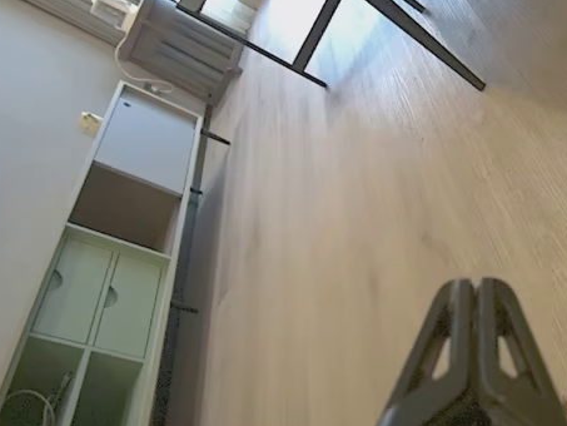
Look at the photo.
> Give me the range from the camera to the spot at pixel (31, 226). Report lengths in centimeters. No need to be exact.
~262cm
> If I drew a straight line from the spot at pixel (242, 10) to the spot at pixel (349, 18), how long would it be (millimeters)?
~1835mm
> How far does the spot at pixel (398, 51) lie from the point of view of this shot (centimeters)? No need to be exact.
~150cm
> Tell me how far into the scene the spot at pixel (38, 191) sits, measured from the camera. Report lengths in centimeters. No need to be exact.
~279cm
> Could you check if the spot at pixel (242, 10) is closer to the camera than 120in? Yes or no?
no
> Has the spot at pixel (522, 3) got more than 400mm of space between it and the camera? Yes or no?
yes
